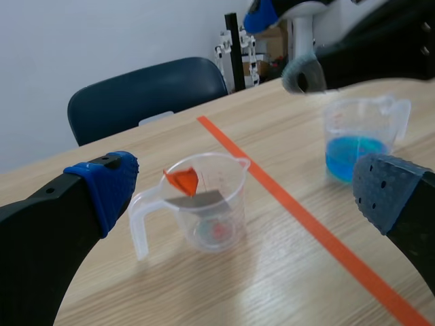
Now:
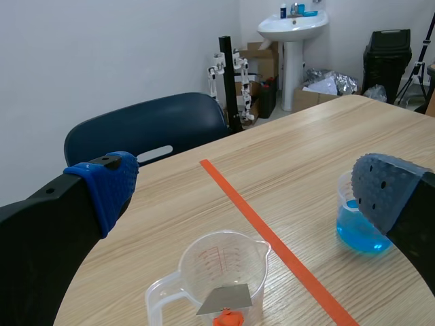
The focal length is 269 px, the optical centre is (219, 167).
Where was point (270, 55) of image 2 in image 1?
[279, 33]
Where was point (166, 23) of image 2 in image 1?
[170, 0]
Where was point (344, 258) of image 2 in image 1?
[332, 188]
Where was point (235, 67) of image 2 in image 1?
[242, 45]
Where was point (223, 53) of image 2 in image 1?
[229, 31]
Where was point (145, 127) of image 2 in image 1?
[146, 92]
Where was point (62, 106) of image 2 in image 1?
[69, 81]
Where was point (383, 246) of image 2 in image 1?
hidden
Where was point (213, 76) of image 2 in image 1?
[220, 55]
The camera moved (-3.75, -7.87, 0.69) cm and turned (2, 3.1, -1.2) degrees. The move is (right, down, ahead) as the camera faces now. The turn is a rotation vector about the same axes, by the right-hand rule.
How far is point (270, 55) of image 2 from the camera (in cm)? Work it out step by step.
In image 1: (279, 33)
Lens distortion: small
With the camera's turn undone = (279, 33) rotated by (-2, -3.1, 1.2) degrees = (266, 47)
Parallax in y = 47 - 55 = -8 px, too small to triangulate
Depth ~ 242.0 cm
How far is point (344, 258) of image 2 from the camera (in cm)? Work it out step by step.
In image 1: (332, 188)
Lens distortion: small
With the camera's turn undone = (332, 188) rotated by (-2, -3.1, 1.2) degrees = (315, 199)
Parallax in y = 199 - 258 = -59 px
Pixels from centre = 199 - 167 = 32 px
Depth = (focal length * move down - pixels from centre * move ahead) / parallax = (269 * (-7.87) - 32 * 0.69) / (-59) = (-2117.03 - 22.08) / (-59) = -2139.11 / (-59) = 36.3 cm
